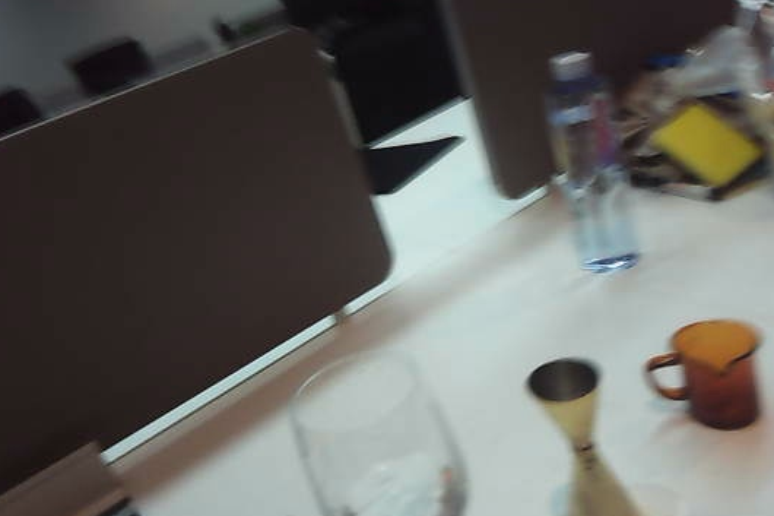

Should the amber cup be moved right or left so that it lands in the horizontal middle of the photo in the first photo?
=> left
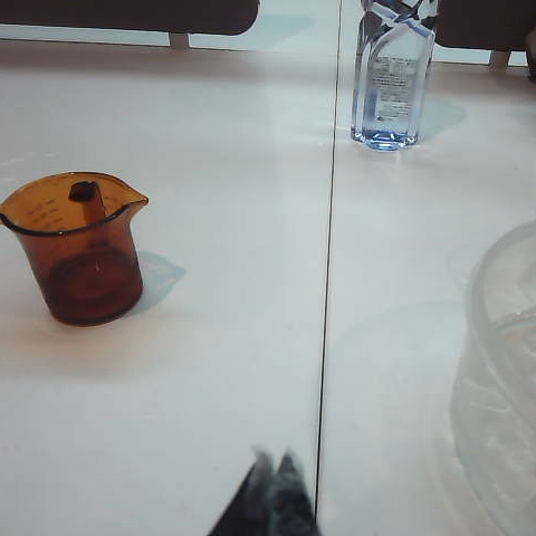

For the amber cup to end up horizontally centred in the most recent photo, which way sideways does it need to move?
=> right
